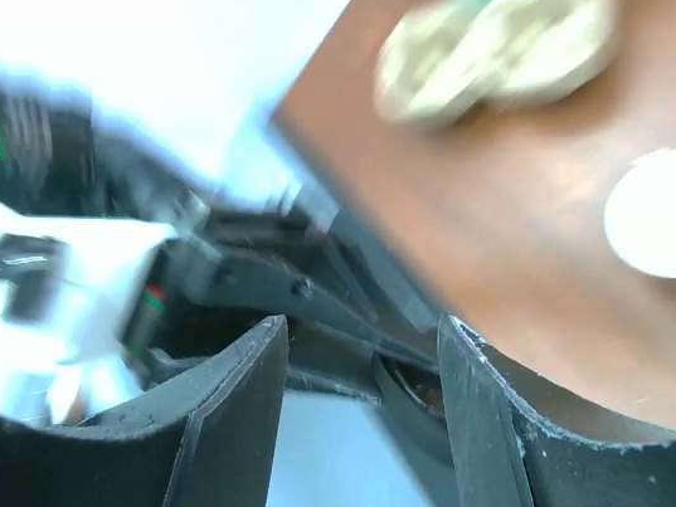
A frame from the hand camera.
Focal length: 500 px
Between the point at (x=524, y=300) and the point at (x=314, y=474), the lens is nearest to the point at (x=524, y=300).
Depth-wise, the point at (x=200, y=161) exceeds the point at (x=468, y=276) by 29.3 cm.
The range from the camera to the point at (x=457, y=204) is 52.6 cm.
